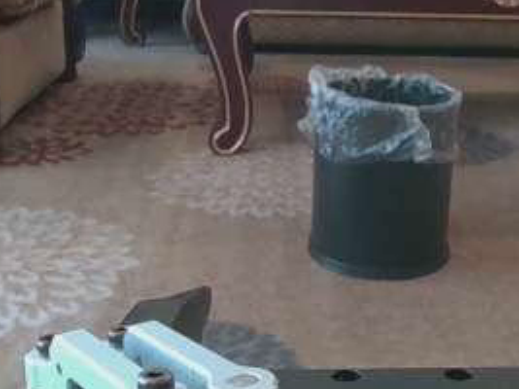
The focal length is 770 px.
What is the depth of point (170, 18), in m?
3.522
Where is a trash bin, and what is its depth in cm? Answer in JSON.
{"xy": [383, 131], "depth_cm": 107.8}
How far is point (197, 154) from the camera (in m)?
1.687
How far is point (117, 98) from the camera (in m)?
2.139
